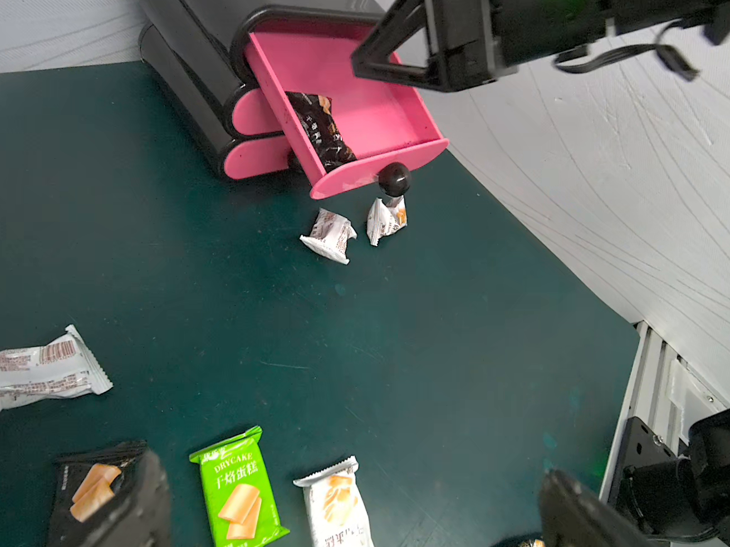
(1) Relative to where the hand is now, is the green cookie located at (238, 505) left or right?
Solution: left
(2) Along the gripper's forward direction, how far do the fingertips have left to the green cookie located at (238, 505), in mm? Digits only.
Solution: 102
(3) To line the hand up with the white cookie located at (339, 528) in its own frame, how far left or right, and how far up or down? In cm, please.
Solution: left: 1.3, down: 18.9
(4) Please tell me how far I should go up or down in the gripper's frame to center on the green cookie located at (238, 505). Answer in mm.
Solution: down: 160
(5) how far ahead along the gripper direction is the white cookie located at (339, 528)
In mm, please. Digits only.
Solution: 105
